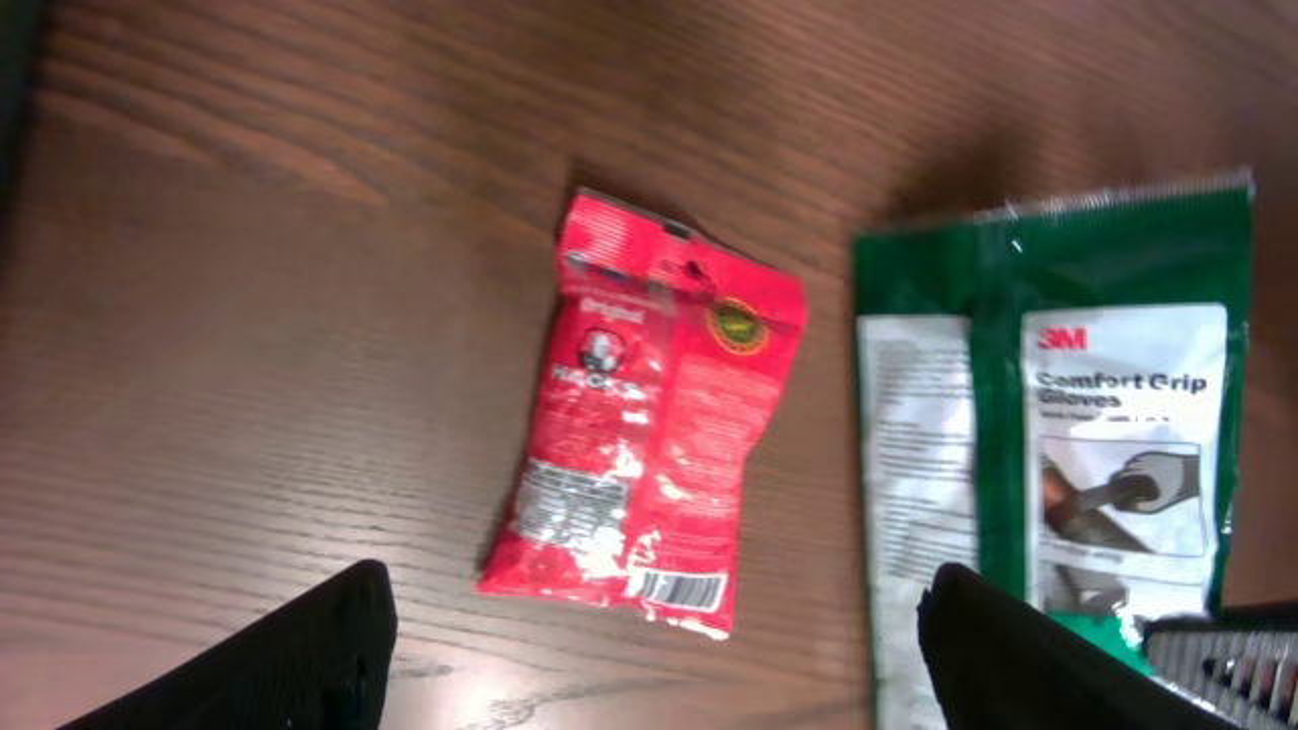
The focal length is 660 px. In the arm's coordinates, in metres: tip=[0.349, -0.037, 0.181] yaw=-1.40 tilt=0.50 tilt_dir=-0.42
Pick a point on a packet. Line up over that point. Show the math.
Packet: at (682, 317)
Going straight down, the gripper lands at: (517, 425)
Offset right in the image ≈ 0.062 m
Offset up in the image ≈ 0.046 m
Image right, in the arm's axes = (cos(yaw), sin(yaw)) = (cos(-1.40), sin(-1.40)) = (0.170, -0.985)
Image up, in the arm's axes = (-sin(yaw), cos(yaw)) = (0.985, 0.170)
Move = offset right × image right + offset up × image up = 0.062 × (0.170, -0.985) + 0.046 × (0.985, 0.170) = (0.056, -0.053) m
Target = tip + move = (0.349, -0.037) + (0.056, -0.053) = (0.405, -0.090) m
Distance to move = √(0.056² + (-0.053)²) = 0.077 m
Lined up to begin with (within 0.02 m)? 0.077 ≥ 0.02, so no
